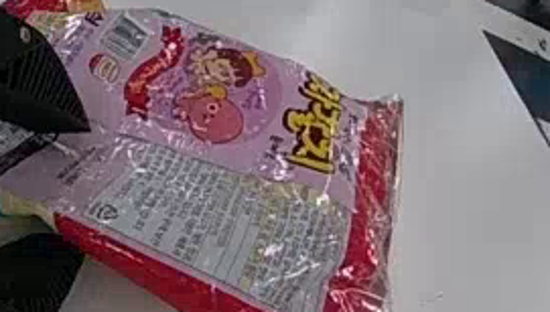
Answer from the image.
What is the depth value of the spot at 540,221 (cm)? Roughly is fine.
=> About 39 cm.
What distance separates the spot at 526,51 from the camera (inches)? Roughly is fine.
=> About 129 in.
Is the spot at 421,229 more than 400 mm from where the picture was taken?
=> No.
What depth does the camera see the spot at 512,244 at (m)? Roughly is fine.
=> Maybe 0.35 m.
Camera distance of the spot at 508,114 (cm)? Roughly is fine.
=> It's roughly 50 cm from the lens.
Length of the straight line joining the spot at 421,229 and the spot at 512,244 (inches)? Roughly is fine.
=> That's roughly 4 in.
